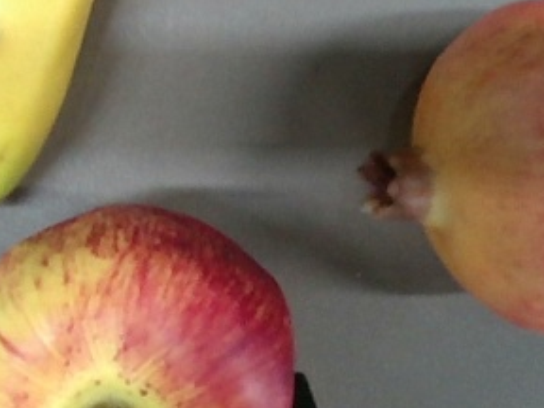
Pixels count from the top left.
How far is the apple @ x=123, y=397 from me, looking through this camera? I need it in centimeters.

12.6 cm.

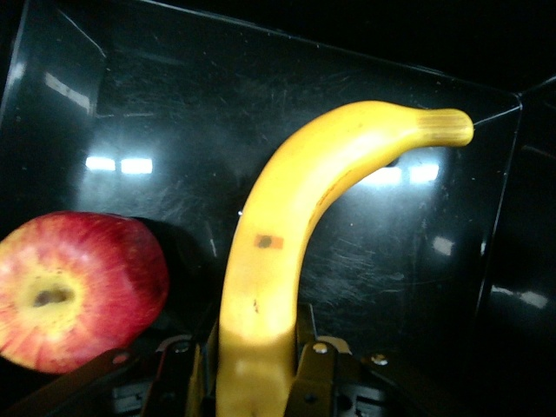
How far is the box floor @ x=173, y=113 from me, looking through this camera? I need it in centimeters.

19.4 cm.

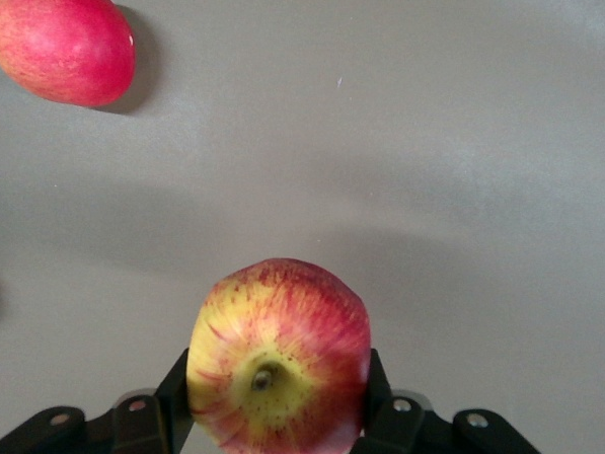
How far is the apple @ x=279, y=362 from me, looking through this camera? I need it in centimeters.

12.2 cm.

